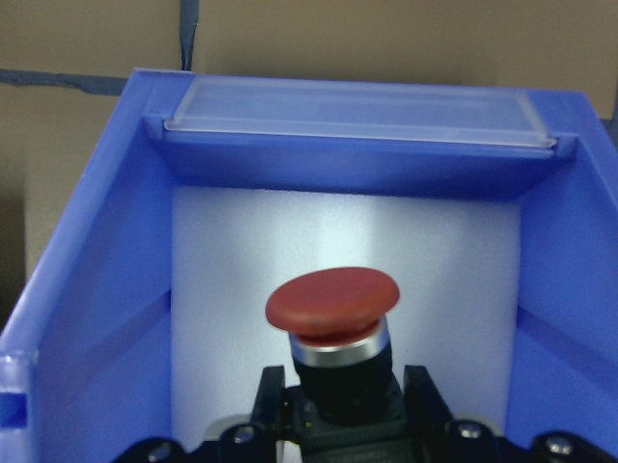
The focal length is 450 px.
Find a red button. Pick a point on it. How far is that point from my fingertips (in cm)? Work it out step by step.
Where the fingertips would meet: pixel (344, 393), depth ~ 16.0 cm
Red button: pixel (324, 306), depth ~ 13.0 cm
Forward = object depth - fingertip depth = 13.0 - 16.0 = -3.0 cm
Right of the fingertips ~ -0.8 cm
Down from the fingertips ~ -3.6 cm
Straight-line distance = sqrt(forward**2 + right**2 + down**2) = sqrt((-3.0)**2 + (-0.8)**2 + (-3.6)**2) = 4.8 cm
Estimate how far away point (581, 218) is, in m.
0.176
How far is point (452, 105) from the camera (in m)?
0.194
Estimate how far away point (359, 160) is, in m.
0.193
